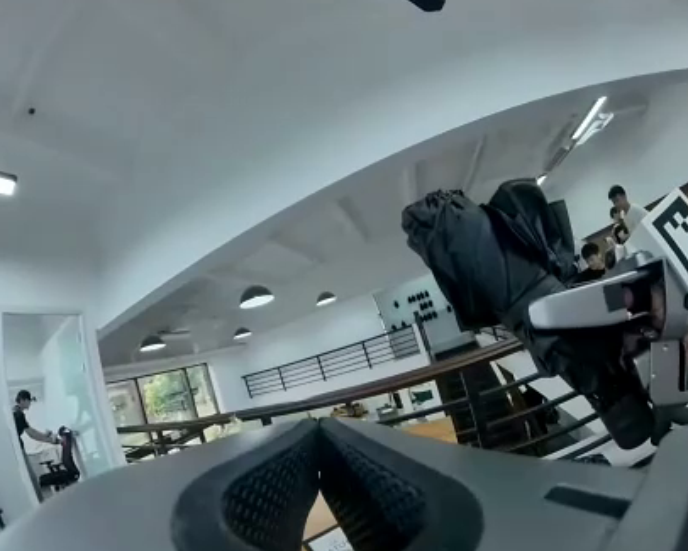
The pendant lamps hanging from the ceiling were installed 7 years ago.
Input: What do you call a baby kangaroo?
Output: A joey
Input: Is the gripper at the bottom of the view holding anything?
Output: No, nothing can be seen held between its fingertips.
Input: From where this photo was taken, how far away is the umbrella seen at x=485, y=250? [m]
Output: Approximately 0.21 m.
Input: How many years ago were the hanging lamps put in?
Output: The hanging lamps were put in 7 years ago.
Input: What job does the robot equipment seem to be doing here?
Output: A second gripper-like device on the right seems to be holding or moving a bundle of black fabric.
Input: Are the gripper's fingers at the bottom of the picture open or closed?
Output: Closed, or very nearly closed
